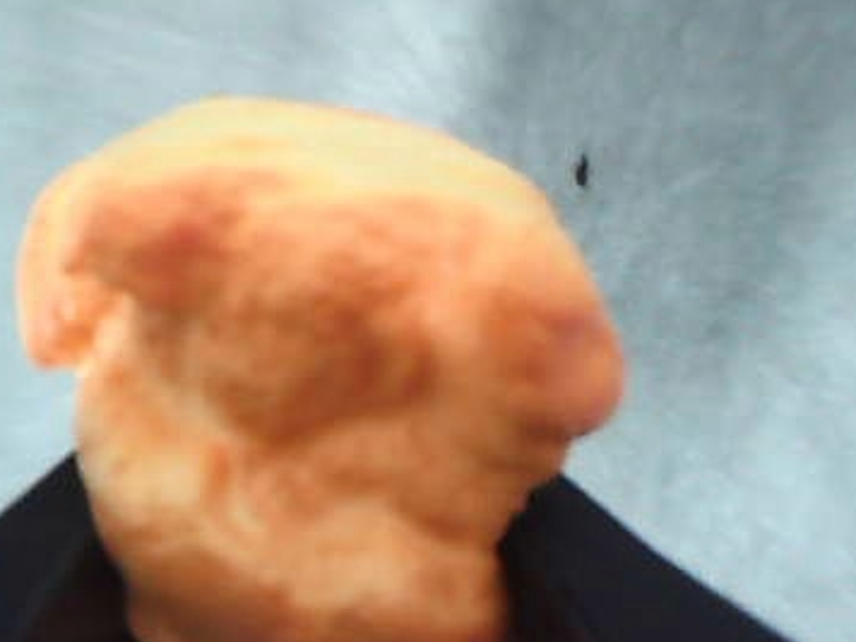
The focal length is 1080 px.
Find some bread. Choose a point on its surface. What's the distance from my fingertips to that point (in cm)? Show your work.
Where the fingertips would meet: at (304, 422), depth ≈ 12.3 cm
Bread: at (321, 431), depth ≈ 7.9 cm
Ahead = object depth − fingertip depth = 7.9 − 12.3 = -4.4 cm
Right of the fingertips ≈ 0.1 cm
Down from the fingertips ≈ -1.0 cm
Straight-line distance = √(ahead² + right² + down²) = √((-4.4)² + 0.1² + (-1.0)²) = 4.5 cm
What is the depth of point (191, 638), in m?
0.080
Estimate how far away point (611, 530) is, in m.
0.088
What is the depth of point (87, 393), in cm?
8.5
